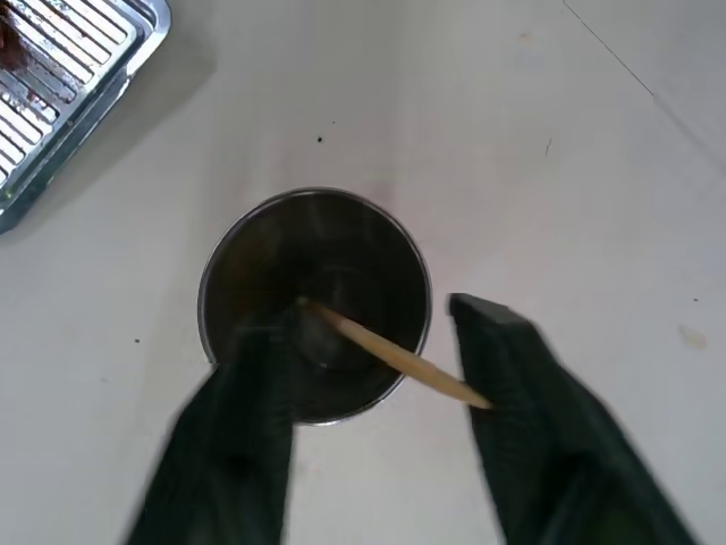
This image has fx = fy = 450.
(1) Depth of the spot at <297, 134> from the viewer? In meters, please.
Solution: 0.233 meters
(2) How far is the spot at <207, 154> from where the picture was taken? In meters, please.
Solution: 0.228 meters
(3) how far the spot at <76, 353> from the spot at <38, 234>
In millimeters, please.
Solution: 63 millimeters
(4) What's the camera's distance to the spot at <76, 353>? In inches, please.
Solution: 8.4 inches
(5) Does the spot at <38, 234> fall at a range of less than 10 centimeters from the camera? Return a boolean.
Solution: False
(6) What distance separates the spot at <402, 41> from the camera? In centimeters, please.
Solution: 23.9 centimeters
